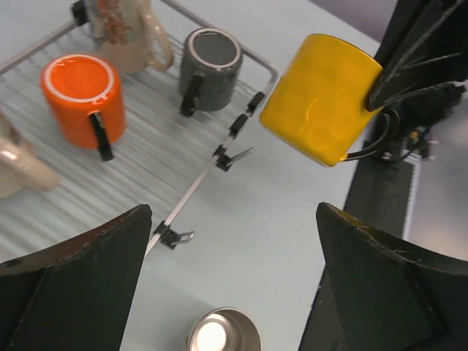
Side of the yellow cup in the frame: right.
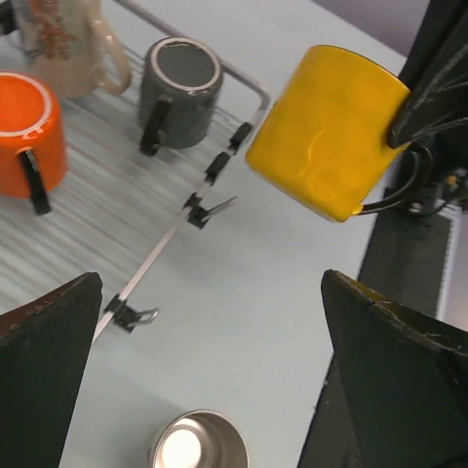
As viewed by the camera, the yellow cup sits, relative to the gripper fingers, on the right.
